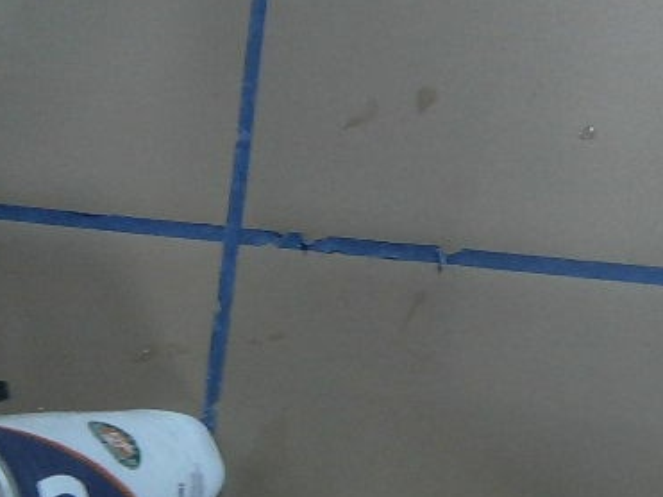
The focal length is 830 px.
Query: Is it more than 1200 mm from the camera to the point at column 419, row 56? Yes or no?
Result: No
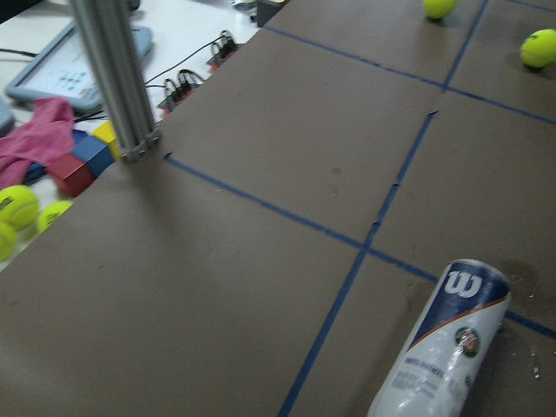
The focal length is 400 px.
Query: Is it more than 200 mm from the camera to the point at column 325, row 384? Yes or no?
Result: Yes
